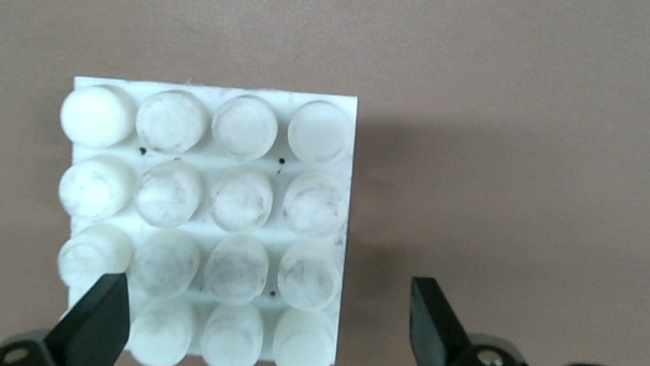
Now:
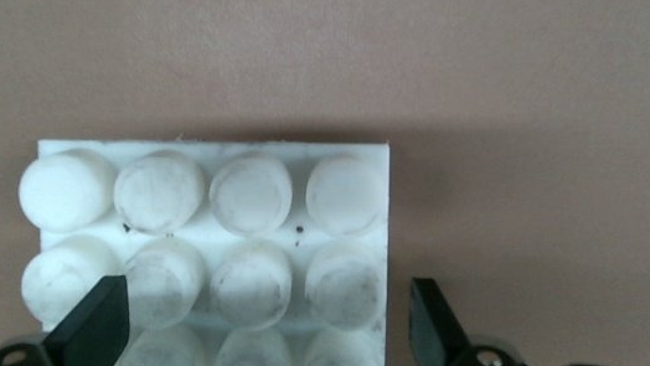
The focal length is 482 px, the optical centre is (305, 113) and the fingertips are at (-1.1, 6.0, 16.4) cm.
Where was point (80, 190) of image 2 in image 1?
[109, 115]
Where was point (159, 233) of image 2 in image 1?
[170, 154]
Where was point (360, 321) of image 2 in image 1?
[324, 231]
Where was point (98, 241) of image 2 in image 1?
[120, 160]
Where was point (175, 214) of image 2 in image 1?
[184, 138]
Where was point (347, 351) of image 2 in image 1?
[313, 253]
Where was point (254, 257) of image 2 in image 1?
[245, 176]
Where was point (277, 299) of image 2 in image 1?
[260, 209]
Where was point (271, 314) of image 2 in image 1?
[255, 221]
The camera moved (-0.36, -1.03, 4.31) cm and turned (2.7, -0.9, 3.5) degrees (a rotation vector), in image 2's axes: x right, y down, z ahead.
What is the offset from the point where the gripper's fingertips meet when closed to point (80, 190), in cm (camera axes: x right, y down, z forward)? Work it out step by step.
Same point in image 1: (109, 115)
Lens distortion: small
Corrected for the turn = (109, 115) rotated by (-2.7, 0.9, -3.5) degrees = (119, 149)
Parallax in y = 149 - 190 = -41 px
Pixels from centre = 149 - 113 = 36 px
Depth = (focal length × move down - pixels from centre × move ahead) / parallax = (482 × (-1.03) - 36 × 4.31) / (-41) = (-496.46 - 155.16) / (-41) = -651.62 / (-41) = 15.9 cm
Right of the camera = (x - centre x) × depth / focal length = (80 - 305) × 15.9 / 482 = -7.4 cm
Down from the camera = (y - centre y) × depth / focal length = (190 - 113) × 15.9 / 482 = 2.5 cm
From the fingertips = (right, down, depth) - fingertips = (-7.4, 2.5, 15.9) - (-1.1, 6.0, 16.4) = (-6.3, -3.5, -0.5) cm
Would closing now pinch that exact spot? no
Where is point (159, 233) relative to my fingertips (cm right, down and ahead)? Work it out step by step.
Same point in image 1: (170, 154)
Lens distortion: small
Corrected for the turn = (170, 154) rotated by (-2.7, 0.9, -3.5) degrees = (181, 185)
Parallax in y = 185 - 233 = -48 px
Pixels from centre = 185 - 113 = 72 px
Depth = (focal length × move down - pixels from centre × move ahead) / parallax = (482 × (-1.03) - 72 × 4.31) / (-48) = (-496.46 - 310.32) / (-48) = -806.78 / (-48) = 16.8 cm
Right of the camera = (x - centre x) × depth / focal length = (159 - 305) × 16.8 / 482 = -5.1 cm
Down from the camera = (y - centre y) × depth / focal length = (233 - 113) × 16.8 / 482 = 4.2 cm
From the fingertips = (right, down, depth) - fingertips = (-5.1, 4.2, 16.8) - (-1.1, 6.0, 16.4) = (-4.0, -1.8, 0.4) cm
Would closing now pinch that exact spot? maybe
